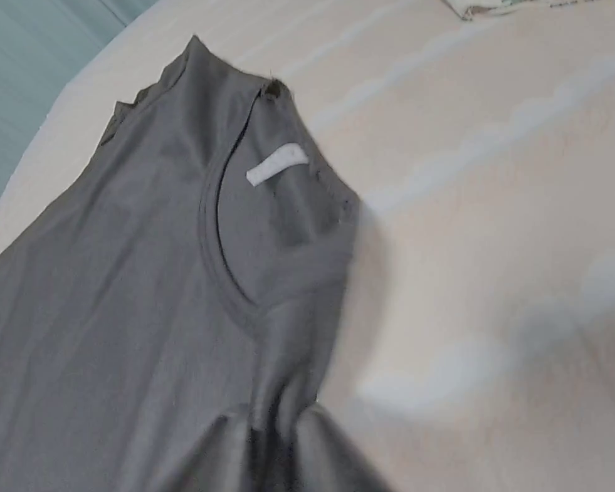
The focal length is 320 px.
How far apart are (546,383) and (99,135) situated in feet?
1.66

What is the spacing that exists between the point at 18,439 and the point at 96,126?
1.419 ft

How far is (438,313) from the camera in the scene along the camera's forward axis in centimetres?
11.1

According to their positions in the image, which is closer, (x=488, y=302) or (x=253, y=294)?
(x=488, y=302)

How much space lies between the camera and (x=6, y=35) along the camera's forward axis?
96.0 centimetres

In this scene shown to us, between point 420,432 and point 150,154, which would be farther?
point 150,154

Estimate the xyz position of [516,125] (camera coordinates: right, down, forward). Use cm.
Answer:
(9.6, -5.3, 13.0)

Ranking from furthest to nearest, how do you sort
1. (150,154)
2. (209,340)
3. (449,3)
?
(150,154)
(449,3)
(209,340)

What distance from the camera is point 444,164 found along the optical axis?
13.8 cm

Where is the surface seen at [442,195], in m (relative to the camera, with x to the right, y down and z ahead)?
(0.057, -0.021, 0.132)

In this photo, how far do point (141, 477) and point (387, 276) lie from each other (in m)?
0.15

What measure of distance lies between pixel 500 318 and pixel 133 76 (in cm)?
58.6

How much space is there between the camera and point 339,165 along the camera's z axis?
16.5 centimetres

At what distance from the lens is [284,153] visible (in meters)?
0.17

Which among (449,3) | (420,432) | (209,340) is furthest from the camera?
(449,3)

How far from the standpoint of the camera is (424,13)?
195 mm

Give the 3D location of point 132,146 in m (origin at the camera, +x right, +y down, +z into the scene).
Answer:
(-0.159, -0.092, 0.264)

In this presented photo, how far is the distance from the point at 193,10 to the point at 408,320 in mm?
651

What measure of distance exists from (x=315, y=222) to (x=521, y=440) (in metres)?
0.12

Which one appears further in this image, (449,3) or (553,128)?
(449,3)

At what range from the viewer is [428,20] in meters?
0.19

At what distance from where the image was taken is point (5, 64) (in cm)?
105.9

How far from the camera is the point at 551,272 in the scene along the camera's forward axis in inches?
3.92
